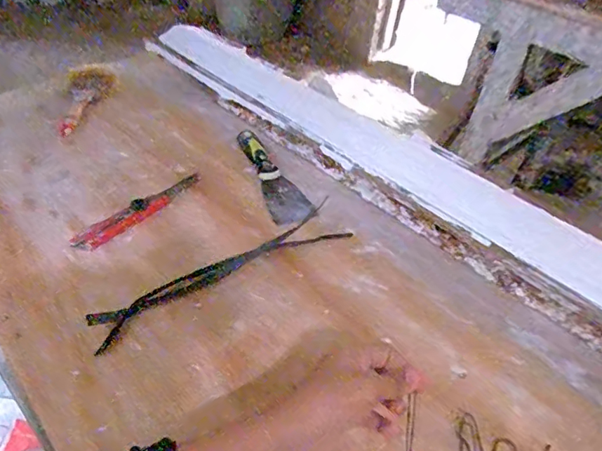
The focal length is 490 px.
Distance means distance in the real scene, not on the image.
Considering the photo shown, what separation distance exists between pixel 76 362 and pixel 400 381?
28.6 cm

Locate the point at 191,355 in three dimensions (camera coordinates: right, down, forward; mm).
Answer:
(-105, 124, 447)

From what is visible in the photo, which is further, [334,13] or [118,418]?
[334,13]

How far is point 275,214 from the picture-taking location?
2.028ft

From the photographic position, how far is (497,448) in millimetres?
421

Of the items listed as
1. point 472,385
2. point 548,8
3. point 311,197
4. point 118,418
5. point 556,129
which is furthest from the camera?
point 556,129

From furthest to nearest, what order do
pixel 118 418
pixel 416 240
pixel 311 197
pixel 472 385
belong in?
pixel 311 197 > pixel 416 240 > pixel 472 385 > pixel 118 418

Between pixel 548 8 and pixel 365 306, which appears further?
pixel 548 8

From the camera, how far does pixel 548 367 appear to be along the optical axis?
492 mm

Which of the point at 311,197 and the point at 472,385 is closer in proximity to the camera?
the point at 472,385

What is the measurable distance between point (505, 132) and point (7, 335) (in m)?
1.353

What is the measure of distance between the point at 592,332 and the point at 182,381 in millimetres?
395

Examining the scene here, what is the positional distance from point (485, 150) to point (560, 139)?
29.48 inches

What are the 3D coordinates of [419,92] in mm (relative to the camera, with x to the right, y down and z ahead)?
(591, -684, 2771)

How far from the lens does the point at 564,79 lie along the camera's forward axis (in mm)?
1315

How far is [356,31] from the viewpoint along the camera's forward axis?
2.678 meters

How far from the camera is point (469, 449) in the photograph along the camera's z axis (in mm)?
417

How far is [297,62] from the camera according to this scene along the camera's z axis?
111.40 inches

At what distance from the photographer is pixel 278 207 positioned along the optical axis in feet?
2.060

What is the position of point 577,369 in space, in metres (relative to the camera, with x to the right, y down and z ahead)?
(0.252, 0.137, 0.494)

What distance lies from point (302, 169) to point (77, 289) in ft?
1.138

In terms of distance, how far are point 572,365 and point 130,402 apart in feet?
1.352

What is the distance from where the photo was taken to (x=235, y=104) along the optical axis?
2.492ft
